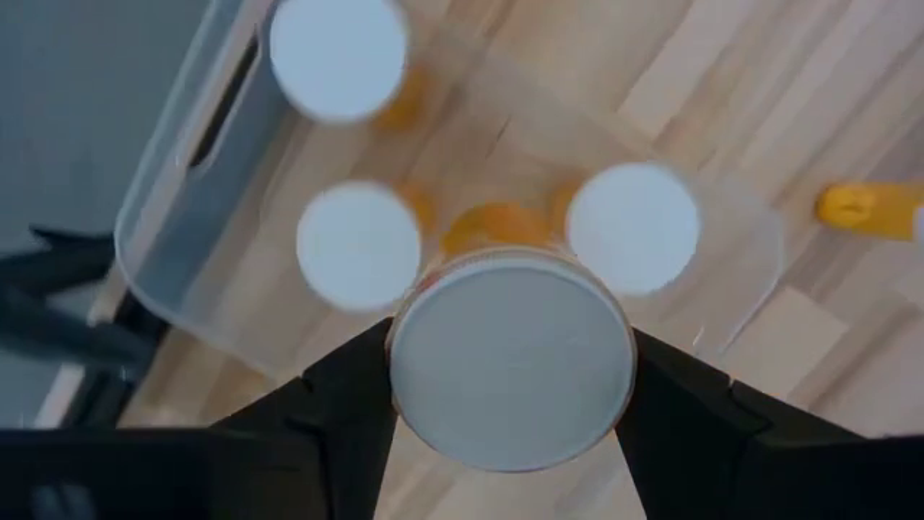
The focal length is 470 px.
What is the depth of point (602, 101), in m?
0.213
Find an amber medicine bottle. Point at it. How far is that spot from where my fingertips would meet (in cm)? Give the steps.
Where the fingertips would meet: pixel (509, 346), depth ≈ 11.0 cm
Amber medicine bottle: pixel (511, 354), depth ≈ 7.6 cm
Forward = object depth - fingertip depth = 7.6 - 11.0 = -3.4 cm
Right of the fingertips ≈ -0.3 cm
Down from the fingertips ≈ -0.4 cm
Total distance = √(forward² + right² + down²) = √((-3.4)² + (-0.3)² + (-0.4)²) = 3.4 cm
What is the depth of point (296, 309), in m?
0.243
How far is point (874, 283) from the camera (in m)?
0.213
